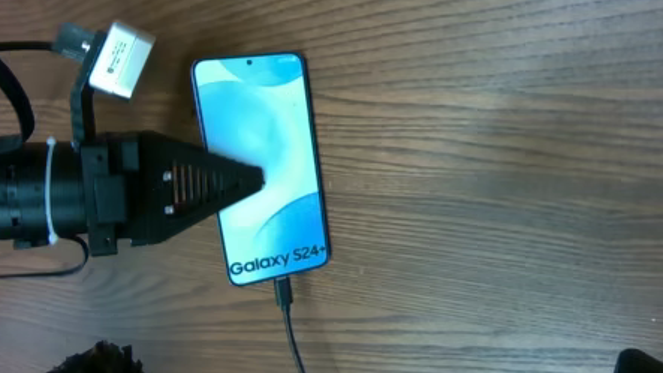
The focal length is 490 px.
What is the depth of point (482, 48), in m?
0.30
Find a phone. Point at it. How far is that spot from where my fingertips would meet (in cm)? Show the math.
Where the fingertips would meet: pixel (376, 372), depth: about 9.5 cm
Phone: pixel (253, 98), depth: about 33.3 cm
Ahead = object depth - fingertip depth = 33.3 - 9.5 = 23.8 cm
Right of the fingertips: about -8.5 cm
Down from the fingertips: about -10.1 cm
Distance = sqrt(ahead^2 + right^2 + down^2) = sqrt(23.8^2 + (-8.5)^2 + (-10.1)^2) = 27.2 cm
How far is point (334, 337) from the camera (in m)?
0.39
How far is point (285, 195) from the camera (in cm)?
34.9
